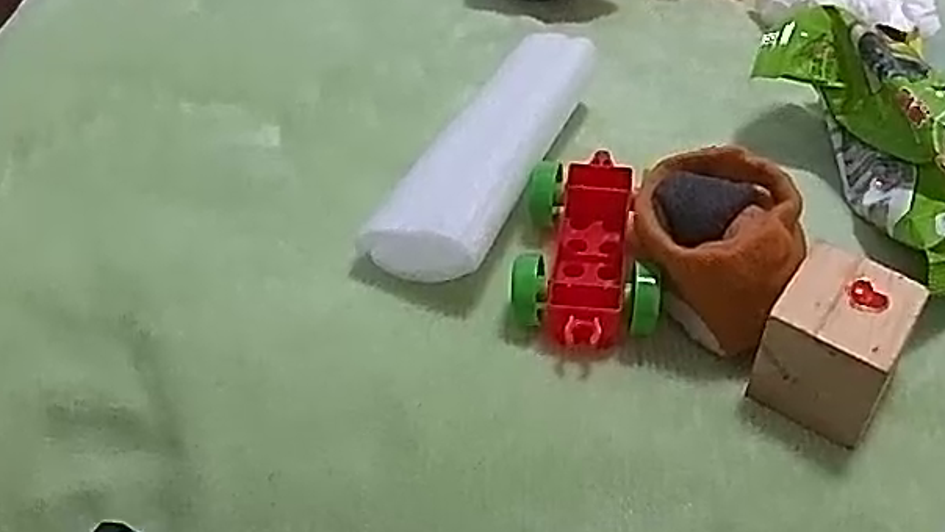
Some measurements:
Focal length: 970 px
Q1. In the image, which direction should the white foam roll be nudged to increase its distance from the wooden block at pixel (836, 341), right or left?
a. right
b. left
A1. b

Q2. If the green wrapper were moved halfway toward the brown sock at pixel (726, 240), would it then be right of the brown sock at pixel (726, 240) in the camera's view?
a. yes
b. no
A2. a

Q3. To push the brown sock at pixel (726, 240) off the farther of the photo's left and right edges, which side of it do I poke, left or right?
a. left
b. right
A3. b

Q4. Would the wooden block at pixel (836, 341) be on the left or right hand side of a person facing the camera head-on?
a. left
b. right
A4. a

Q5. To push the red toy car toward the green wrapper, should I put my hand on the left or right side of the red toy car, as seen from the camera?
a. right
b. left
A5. b

